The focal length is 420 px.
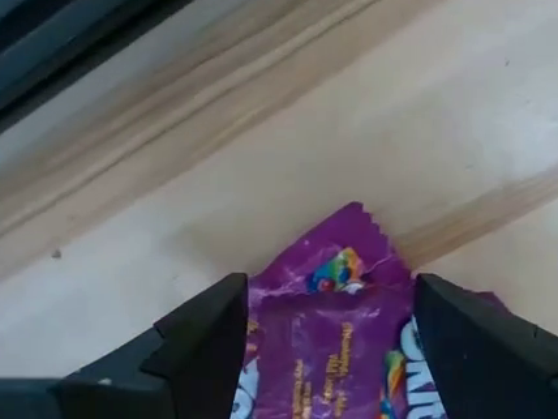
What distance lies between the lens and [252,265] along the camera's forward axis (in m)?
0.122

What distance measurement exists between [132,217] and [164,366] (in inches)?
2.82

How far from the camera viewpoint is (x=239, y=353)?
93 mm

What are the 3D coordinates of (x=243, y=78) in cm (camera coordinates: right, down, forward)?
(-0.9, -3.4, 11.3)

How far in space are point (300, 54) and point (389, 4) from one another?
0.025 metres

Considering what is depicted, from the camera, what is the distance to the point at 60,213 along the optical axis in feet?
0.416

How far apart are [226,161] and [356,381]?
0.229 feet

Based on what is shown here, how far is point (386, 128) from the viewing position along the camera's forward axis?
11.1 centimetres

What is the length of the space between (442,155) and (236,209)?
0.058 meters

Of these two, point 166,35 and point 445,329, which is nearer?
point 445,329

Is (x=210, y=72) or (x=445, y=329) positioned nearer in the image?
(x=445, y=329)

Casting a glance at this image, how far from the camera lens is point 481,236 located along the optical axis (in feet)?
0.370

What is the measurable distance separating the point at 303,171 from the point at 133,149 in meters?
0.048

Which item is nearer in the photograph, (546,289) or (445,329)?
(445,329)

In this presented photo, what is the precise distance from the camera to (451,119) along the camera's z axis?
10.8cm

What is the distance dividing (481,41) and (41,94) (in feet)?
0.388

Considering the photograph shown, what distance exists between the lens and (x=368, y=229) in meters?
0.111

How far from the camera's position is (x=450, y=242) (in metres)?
0.114

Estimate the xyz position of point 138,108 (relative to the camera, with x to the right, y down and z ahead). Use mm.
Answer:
(-38, -27, 118)

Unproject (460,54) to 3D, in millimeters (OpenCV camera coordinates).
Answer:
(46, -39, 105)

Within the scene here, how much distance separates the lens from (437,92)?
4.24 inches
